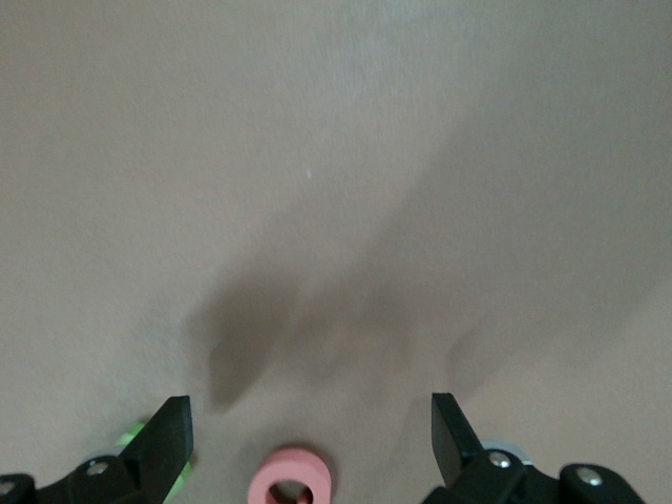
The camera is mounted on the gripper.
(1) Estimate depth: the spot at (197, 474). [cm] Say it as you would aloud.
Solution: sixteen centimetres
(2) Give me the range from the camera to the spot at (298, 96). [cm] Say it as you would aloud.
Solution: fifteen centimetres
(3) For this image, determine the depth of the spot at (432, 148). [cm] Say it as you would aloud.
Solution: fifteen centimetres
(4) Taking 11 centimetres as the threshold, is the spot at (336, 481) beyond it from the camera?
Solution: yes
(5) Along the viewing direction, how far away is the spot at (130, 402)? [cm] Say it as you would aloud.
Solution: sixteen centimetres
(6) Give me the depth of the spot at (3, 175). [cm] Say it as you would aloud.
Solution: fifteen centimetres
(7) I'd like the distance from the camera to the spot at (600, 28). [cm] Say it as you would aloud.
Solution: fifteen centimetres
